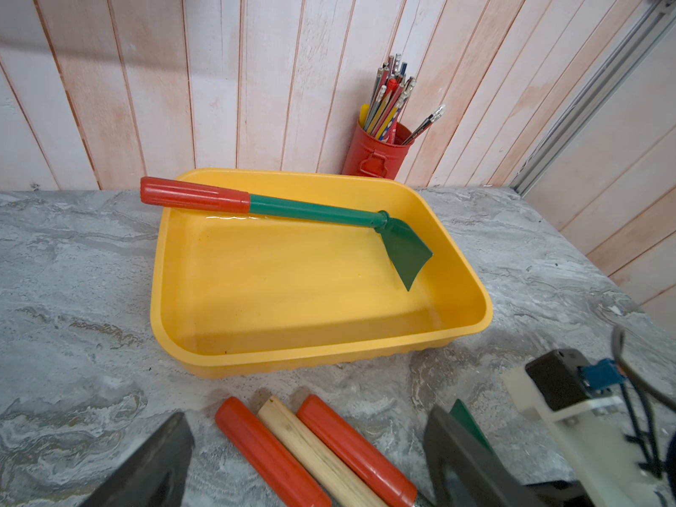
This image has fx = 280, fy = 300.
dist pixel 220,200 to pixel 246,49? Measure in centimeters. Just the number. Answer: 20.6
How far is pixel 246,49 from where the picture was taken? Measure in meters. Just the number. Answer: 0.357
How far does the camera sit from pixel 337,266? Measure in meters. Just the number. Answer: 0.393
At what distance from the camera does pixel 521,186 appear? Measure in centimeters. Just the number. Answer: 75.4
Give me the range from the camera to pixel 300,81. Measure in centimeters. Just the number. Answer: 41.0
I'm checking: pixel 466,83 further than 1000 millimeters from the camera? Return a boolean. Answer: false
